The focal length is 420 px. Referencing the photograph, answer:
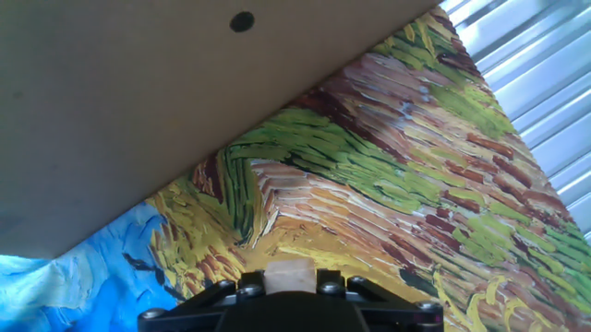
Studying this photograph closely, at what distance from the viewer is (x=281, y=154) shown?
0.49 meters

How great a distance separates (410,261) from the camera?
49.0 centimetres

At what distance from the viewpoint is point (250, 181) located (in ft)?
1.62

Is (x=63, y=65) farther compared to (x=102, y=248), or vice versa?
(x=102, y=248)

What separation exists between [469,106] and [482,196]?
0.11 metres

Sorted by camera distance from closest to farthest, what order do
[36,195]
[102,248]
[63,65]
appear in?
[63,65] < [36,195] < [102,248]

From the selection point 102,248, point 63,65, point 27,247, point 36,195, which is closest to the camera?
point 63,65

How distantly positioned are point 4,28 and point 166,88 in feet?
0.43

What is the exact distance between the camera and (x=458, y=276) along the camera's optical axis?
48.9 centimetres

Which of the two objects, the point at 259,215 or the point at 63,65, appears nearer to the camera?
the point at 63,65

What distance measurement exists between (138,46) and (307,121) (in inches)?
8.45

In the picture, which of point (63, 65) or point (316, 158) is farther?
point (316, 158)

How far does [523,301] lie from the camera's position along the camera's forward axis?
19.19 inches

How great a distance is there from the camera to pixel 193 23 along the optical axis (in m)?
0.33

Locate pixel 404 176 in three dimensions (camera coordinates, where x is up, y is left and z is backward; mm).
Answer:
(-17, -124, -487)

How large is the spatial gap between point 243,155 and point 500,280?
1.092 ft

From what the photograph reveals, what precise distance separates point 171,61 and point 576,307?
1.700 feet

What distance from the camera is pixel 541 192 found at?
0.48m

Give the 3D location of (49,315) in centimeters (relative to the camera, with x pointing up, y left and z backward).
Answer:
(-18.7, 30.3, -50.9)

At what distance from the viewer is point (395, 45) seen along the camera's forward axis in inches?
18.78

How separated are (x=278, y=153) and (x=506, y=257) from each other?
11.48 inches

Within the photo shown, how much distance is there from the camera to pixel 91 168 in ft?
1.33

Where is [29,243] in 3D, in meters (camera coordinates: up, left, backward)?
(-0.089, 0.292, -0.454)
